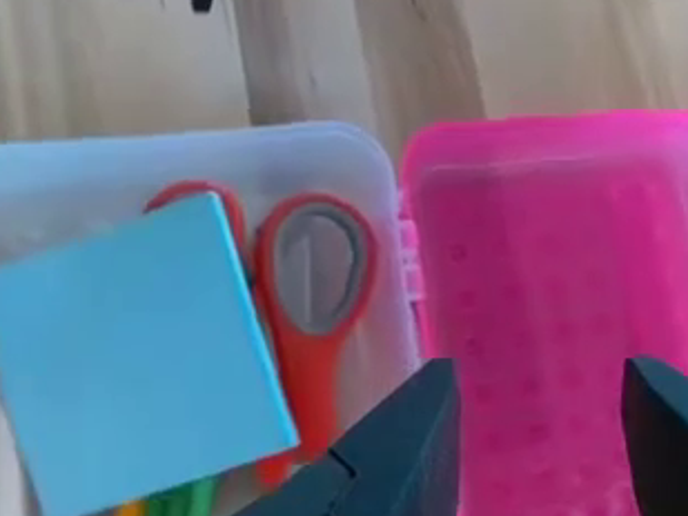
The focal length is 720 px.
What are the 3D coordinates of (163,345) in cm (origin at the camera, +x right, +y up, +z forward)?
(-5.1, -2.6, 22.5)

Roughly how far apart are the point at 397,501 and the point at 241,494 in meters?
0.184

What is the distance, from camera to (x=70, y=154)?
0.755 ft

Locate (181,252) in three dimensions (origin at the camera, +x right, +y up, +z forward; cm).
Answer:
(-4.7, 0.2, 23.2)

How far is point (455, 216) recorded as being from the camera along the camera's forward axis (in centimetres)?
26.7

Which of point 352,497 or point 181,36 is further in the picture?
point 181,36

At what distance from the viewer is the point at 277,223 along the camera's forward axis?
247mm

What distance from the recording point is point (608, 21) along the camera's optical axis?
0.303 meters

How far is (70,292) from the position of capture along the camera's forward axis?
22.8 centimetres

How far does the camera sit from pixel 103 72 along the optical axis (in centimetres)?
27.0

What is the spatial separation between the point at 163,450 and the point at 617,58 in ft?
0.767

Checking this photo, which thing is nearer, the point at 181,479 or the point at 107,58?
the point at 181,479

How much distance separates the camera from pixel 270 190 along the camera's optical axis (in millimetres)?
251

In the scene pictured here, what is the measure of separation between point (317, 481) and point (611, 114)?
0.767 ft

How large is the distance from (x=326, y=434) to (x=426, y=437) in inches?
6.64

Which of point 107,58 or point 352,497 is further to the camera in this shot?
point 107,58

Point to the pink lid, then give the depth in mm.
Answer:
(593,283), 268 mm

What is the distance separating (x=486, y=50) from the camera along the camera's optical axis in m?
0.292
